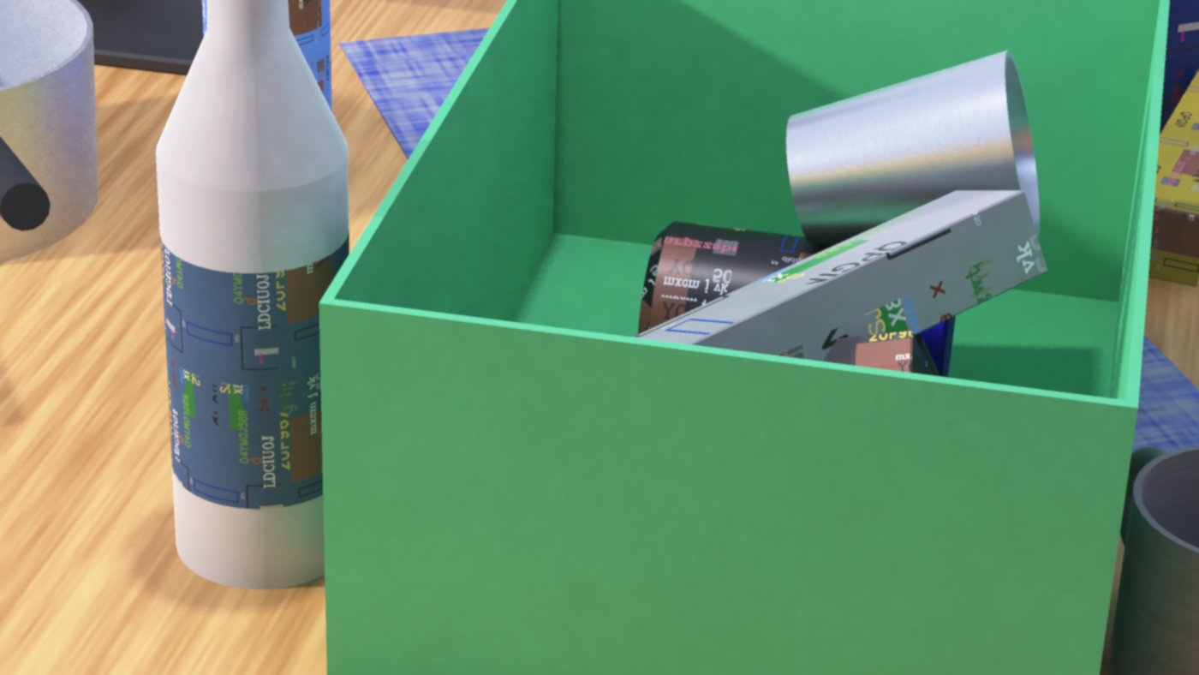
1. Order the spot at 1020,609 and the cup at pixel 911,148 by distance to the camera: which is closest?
The spot at 1020,609.
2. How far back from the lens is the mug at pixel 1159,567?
~108.6 centimetres.
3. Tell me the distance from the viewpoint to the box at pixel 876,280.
~111.6 centimetres.
